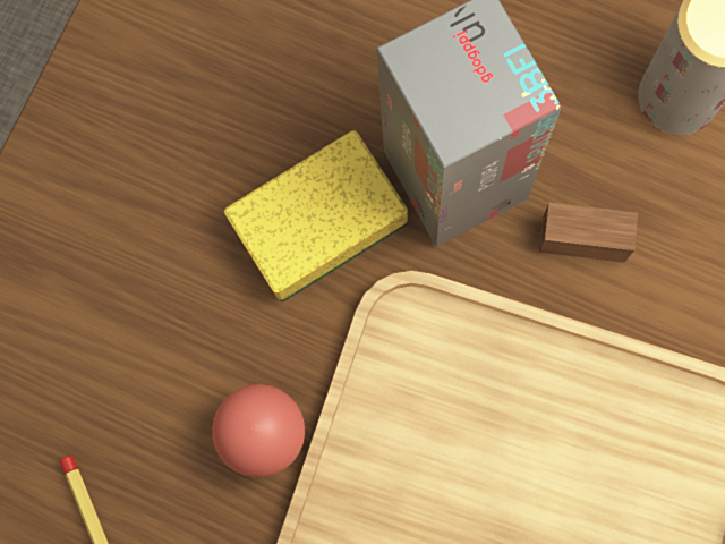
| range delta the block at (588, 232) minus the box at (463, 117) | 14.1 cm |
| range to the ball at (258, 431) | 74.0 cm |
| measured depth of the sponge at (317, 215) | 78.5 cm |
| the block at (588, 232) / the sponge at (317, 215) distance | 16.9 cm |
